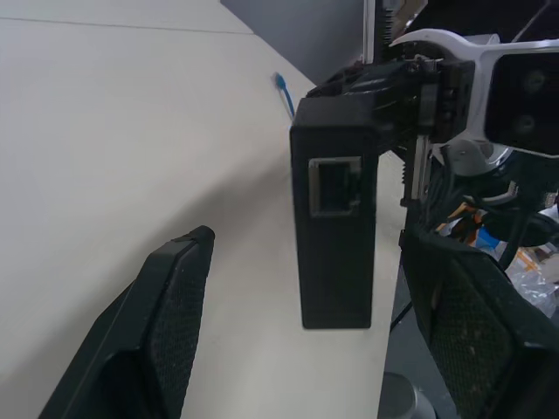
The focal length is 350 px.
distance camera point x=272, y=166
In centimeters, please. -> 34.8cm
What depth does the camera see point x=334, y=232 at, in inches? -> 3.4in
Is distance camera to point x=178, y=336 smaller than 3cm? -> no
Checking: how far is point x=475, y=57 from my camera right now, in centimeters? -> 14.6cm
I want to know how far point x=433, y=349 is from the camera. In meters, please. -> 0.079m
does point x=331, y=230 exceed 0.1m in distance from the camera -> no
